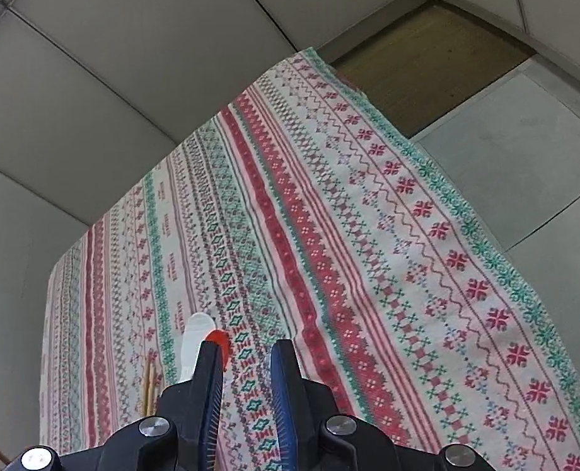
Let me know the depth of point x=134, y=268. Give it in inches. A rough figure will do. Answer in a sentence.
The camera sees point x=134, y=268 at a depth of 19 inches.
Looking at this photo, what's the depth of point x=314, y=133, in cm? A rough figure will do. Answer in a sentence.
Point x=314, y=133 is at a depth of 42 centimetres.
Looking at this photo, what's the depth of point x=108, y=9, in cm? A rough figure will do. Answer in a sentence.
Relative to the camera, point x=108, y=9 sits at a depth of 69 centimetres.
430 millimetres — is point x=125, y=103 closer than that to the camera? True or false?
False
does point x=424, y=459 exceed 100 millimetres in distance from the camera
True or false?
False
